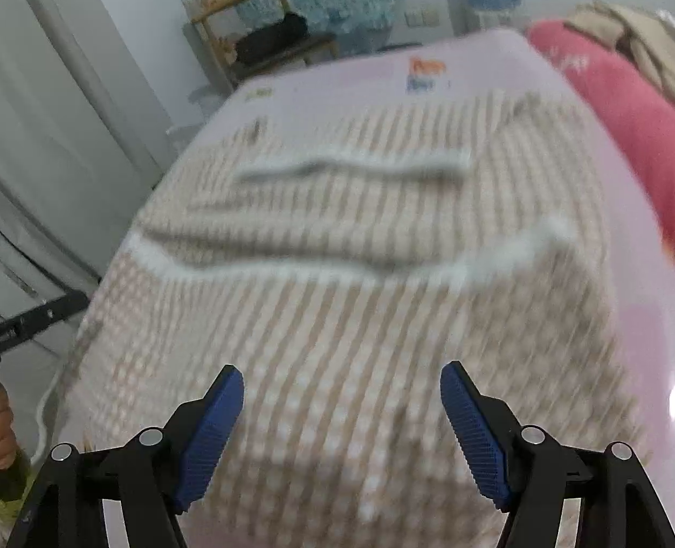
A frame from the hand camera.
Q: Need the closer of the point at (514,355) and the point at (399,236) to the camera.
Options: the point at (399,236) | the point at (514,355)
A: the point at (514,355)
Q: Depth estimate for the point at (236,338), please.
Options: 19.7 centimeters | 13.1 centimeters
A: 19.7 centimeters
Q: Estimate the distance from the camera to the point at (91,151).
Options: 75.9 centimeters | 107.7 centimeters | 53.5 centimeters
A: 107.7 centimeters
Q: how far away is the point at (269,305) from the camera in this shot
Options: 48.4 centimeters | 31.6 centimeters | 20.7 centimeters | 13.5 centimeters
A: 20.7 centimeters
Q: How far back from the lens is the point at (113,509)?
Options: 8.2 centimeters | 17.5 centimeters
A: 17.5 centimeters
Q: In this picture, how far from the camera is the point at (589,200)?
Options: 82.1 centimeters | 26.6 centimeters | 46.7 centimeters | 15.1 centimeters
A: 15.1 centimeters
